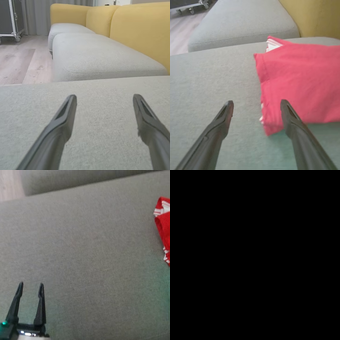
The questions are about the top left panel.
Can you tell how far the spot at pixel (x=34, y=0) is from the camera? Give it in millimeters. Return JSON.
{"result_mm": 3123}
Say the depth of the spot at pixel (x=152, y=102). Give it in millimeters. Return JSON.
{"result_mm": 298}
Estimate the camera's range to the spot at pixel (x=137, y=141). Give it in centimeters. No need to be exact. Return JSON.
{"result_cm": 21}
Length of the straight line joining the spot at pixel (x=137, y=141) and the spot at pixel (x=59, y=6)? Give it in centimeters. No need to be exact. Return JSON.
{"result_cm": 278}
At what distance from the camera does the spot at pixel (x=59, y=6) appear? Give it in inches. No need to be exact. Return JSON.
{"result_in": 100}
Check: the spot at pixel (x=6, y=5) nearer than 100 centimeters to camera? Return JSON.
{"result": false}
